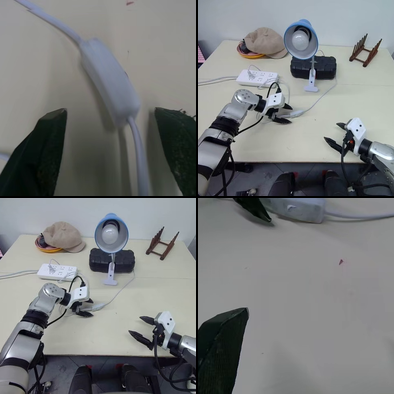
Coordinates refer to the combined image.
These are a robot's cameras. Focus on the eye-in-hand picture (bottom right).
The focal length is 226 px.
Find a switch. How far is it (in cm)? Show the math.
Location: (297, 205)
Endpoints: (270, 199), (324, 211)
Span in the image = √((324 - 270)² + (211 - 199)²) = 55 px
Actual span ≈ 6.3 cm
Distance from the camera = focal length · actual span / span in the image = 226 · 6.3 / 55 = 25.9 cm
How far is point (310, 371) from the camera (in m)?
0.149
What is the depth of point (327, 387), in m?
0.142
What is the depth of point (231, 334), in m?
0.080
